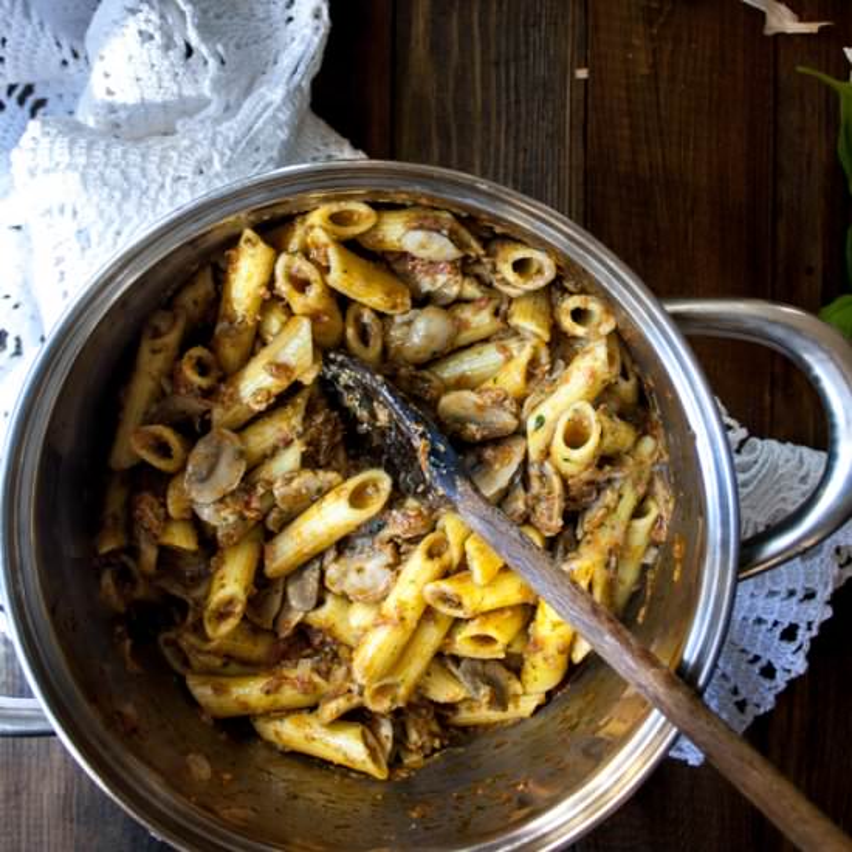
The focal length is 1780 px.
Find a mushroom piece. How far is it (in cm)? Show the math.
Position in the image: (214, 467)
Edges: (195, 502), (233, 432)
Size in the image = √((233 - 195)² + (502 - 432)²) = 80 px
Physical size ≈ 2.4 cm
Depth = focal length × physical size / size in the image = 1780 × 2.4 / 80 = 53.4 cm
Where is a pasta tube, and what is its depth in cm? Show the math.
Position in the image: (146, 381)
Edges: (113, 470), (175, 310)
Size in the image = √((175 - 113)² + (470 - 310)²) = 172 px
Physical size ≈ 5.3 cm
Depth = focal length × physical size / size in the image = 1780 × 5.3 / 172 = 54.8 cm
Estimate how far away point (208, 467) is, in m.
0.548
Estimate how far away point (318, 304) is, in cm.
55.3
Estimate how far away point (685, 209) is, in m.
0.633
